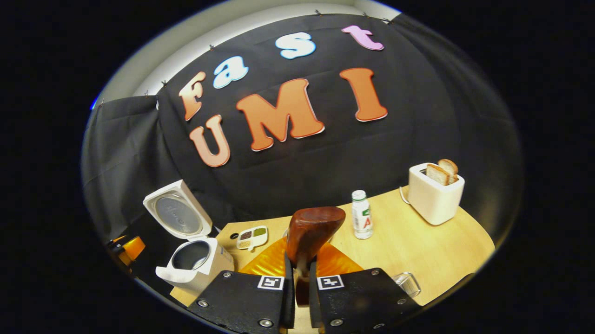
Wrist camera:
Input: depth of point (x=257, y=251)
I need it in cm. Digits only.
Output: 50.2
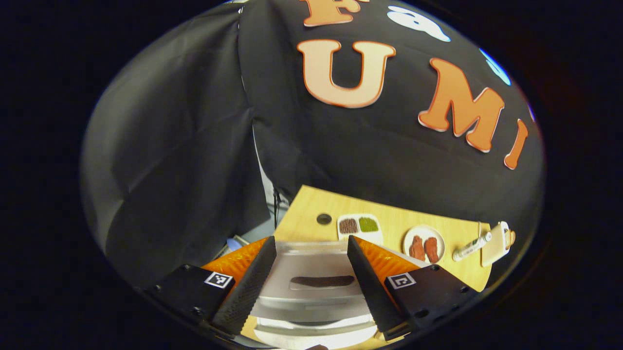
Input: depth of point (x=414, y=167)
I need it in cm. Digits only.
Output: 50.0
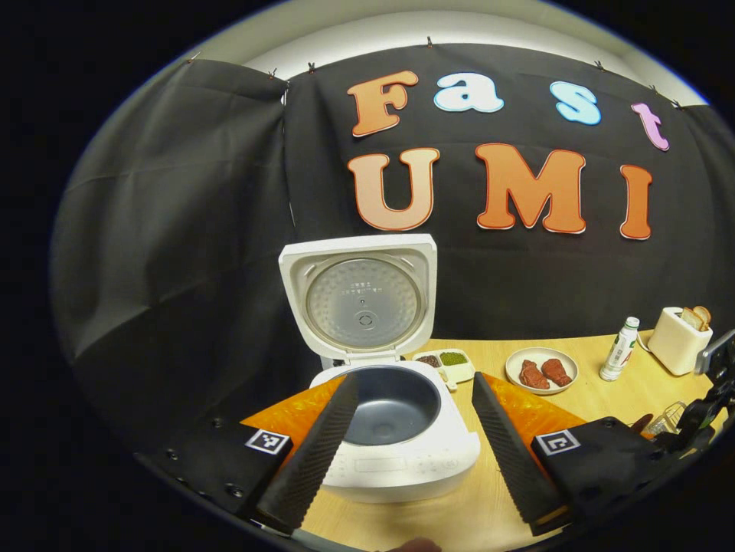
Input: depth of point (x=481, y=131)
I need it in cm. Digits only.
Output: 58.0
